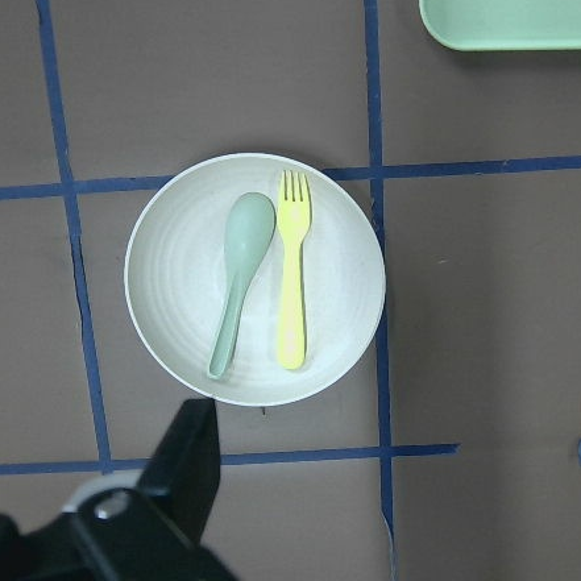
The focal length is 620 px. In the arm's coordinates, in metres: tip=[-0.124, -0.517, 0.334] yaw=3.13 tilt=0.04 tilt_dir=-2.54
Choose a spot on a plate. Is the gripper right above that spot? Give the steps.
Plate: at (169, 290)
Where the gripper would land: (367, 238)
Offset right in the image ≈ -0.159 m
Offset up in the image ≈ -0.040 m
Image right, in the arm's axes = (cos(yaw), sin(yaw)) = (cos(3.13), sin(3.13)) = (-1.000, 0.012)
Image up, in the arm's axes = (-sin(yaw), cos(yaw)) = (-0.012, -1.000)
Move = offset right × image right + offset up × image up = -0.159 × (-1.000, 0.012) + (-0.040) × (-0.012, -1.000) = (0.159, 0.038) m
New position = tip + move = (-0.124, -0.517) + (0.159, 0.038) = (0.035, -0.479) m
Distance to move = √(0.159² + 0.038²) = 0.163 m
Lined up (within 0.02 m)? 0.163 ≥ 0.02, so no
